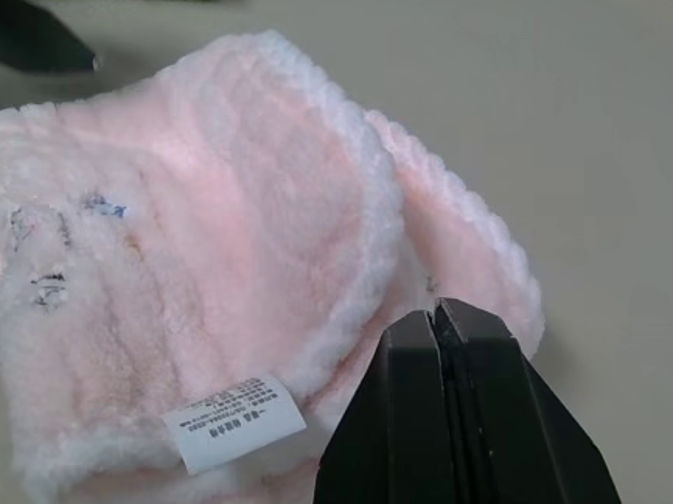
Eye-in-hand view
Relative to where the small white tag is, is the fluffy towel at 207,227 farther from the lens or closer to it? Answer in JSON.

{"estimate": "farther"}

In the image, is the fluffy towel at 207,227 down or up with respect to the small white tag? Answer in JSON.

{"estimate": "up"}

